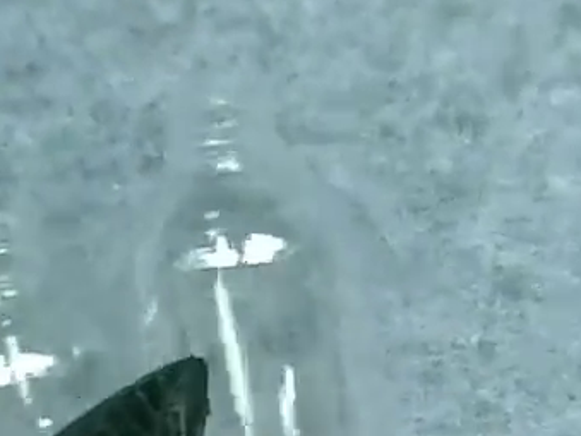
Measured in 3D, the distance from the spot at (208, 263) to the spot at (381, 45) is 5.4cm.
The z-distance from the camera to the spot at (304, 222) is 15.2cm.
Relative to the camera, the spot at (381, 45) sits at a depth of 14.2cm.
